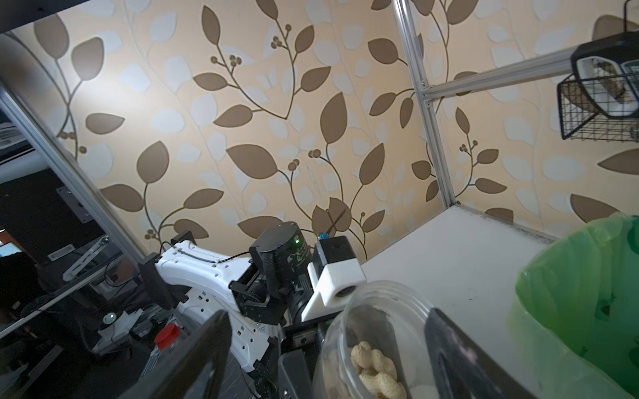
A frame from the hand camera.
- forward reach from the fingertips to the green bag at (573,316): 0.13 m.
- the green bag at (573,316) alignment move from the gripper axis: 0.32 m right, 0.17 m down.
